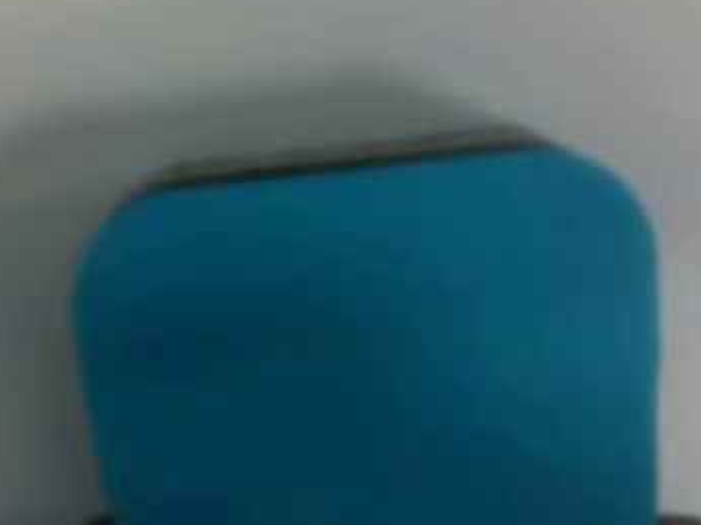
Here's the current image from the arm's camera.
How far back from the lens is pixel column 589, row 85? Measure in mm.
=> 121 mm
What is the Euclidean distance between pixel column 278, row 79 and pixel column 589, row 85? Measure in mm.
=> 30 mm
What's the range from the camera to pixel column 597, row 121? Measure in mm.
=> 121 mm
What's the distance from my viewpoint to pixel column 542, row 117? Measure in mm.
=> 121 mm
